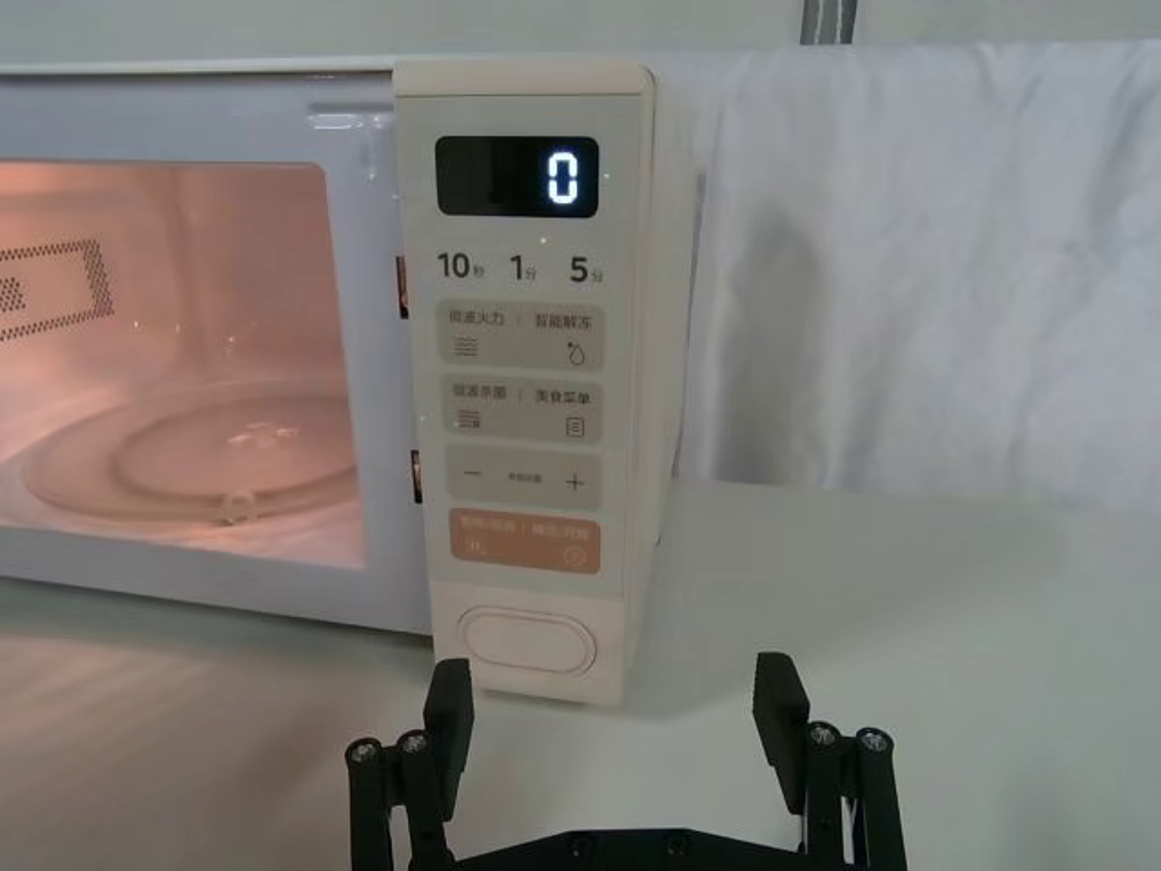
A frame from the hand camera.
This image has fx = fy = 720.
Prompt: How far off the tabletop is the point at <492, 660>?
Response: It's 2.9 cm up.

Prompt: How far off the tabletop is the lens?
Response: It's 22.8 cm up.

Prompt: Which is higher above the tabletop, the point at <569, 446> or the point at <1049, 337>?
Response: The point at <569, 446> is higher.

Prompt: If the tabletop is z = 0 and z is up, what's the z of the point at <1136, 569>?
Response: It's 0.0 cm up.

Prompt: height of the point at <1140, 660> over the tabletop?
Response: It's 0.0 cm up.

